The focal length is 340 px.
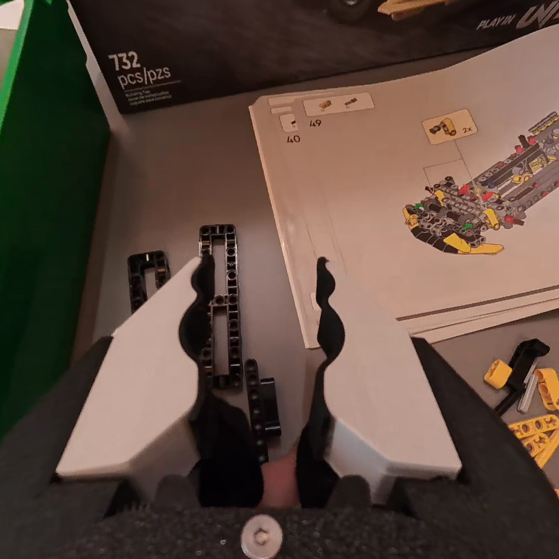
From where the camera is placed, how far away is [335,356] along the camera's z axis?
100 millimetres

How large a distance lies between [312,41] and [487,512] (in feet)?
0.936

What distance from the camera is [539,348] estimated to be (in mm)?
198

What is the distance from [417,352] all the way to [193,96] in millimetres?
255

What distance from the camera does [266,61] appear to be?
0.841 feet

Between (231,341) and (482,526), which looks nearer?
(482,526)

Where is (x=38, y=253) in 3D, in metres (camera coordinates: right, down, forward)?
(-0.111, -0.011, 0.155)

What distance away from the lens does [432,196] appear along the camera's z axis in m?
0.247

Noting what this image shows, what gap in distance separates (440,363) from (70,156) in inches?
8.08

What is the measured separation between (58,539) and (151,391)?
3.0cm

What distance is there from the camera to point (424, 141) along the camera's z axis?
0.865 feet

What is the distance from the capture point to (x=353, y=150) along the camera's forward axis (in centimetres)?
26.0

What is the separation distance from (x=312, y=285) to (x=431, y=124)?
0.518 ft

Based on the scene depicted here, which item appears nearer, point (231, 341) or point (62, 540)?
point (62, 540)

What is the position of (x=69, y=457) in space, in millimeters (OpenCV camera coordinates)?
(-39, 33, 61)

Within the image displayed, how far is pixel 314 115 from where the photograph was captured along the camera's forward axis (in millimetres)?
270

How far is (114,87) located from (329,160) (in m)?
0.157

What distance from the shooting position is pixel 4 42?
0.161 m

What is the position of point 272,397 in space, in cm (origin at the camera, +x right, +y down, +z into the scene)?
(-0.4, 6.7, 18.6)

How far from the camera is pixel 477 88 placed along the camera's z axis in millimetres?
268

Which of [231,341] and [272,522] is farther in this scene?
[231,341]
